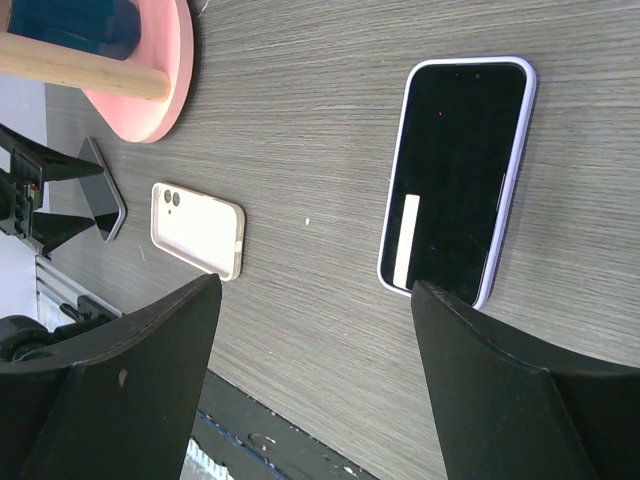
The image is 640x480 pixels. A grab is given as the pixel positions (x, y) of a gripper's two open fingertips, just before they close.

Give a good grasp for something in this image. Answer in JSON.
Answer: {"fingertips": [[387, 176], [526, 198]]}

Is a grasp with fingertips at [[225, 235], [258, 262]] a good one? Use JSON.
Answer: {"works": true}

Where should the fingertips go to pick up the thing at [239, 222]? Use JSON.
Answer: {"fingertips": [[230, 238], [254, 234]]}

